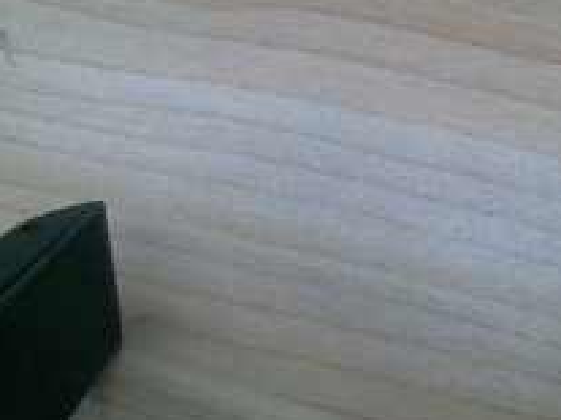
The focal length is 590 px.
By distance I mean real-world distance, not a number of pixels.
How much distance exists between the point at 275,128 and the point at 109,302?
46 mm

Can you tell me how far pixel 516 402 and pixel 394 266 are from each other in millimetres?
28

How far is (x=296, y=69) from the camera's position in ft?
0.389

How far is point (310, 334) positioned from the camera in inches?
3.81

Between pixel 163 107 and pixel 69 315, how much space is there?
54 millimetres

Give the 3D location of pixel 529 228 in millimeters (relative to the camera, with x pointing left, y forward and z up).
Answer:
(-44, 100, -3)

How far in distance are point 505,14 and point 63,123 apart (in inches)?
3.65

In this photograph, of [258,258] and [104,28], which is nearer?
[258,258]

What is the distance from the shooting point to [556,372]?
0.294 ft

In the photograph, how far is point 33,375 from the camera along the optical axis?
0.070 metres

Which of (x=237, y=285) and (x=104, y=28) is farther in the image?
(x=104, y=28)

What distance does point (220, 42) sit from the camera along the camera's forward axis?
123mm

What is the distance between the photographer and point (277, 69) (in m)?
0.119

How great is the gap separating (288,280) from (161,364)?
0.079 feet

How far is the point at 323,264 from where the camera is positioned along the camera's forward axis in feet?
0.333

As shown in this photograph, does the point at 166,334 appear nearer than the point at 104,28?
Yes

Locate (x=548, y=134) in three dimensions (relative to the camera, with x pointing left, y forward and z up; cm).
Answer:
(-5.1, 10.6, 1.4)

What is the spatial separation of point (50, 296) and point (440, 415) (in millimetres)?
58

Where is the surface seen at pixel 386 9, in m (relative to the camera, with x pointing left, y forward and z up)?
(-0.023, 0.122, 0.043)

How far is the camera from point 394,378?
92 mm

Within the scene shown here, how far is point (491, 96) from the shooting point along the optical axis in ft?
0.365
